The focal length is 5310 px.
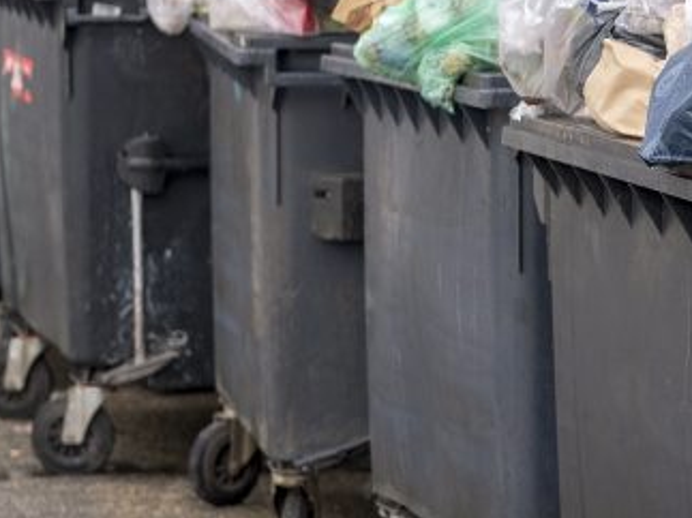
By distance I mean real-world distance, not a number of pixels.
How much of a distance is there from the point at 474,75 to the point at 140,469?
4.38m

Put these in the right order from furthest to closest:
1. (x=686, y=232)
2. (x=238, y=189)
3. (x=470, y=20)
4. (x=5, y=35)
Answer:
(x=5, y=35) > (x=238, y=189) > (x=470, y=20) > (x=686, y=232)

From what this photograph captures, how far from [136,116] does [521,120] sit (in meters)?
4.65

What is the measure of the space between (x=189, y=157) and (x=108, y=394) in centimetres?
203

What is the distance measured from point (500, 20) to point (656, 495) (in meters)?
1.47

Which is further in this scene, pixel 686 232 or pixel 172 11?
pixel 172 11

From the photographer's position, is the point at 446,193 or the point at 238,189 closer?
the point at 446,193

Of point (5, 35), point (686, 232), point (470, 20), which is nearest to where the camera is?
point (686, 232)

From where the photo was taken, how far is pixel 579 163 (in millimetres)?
8891

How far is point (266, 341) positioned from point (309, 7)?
0.80 m

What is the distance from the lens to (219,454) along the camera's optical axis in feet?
43.8

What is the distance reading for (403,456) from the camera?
10.9 m

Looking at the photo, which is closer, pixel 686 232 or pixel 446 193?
pixel 686 232

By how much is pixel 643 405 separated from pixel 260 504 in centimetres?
490

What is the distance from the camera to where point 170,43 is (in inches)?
548

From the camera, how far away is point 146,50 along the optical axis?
13.9m

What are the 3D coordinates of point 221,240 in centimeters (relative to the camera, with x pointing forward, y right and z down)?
(1304, -30, -4)

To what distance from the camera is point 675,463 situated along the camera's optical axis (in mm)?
8426

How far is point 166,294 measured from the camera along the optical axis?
46.0 ft

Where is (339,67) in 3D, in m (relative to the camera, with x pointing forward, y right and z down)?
(11.26, -0.01, -0.41)

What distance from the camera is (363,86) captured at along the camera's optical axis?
11153 millimetres

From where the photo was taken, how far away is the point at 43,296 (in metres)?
14.6

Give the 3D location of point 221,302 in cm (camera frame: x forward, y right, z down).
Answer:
(1308, -31, 11)
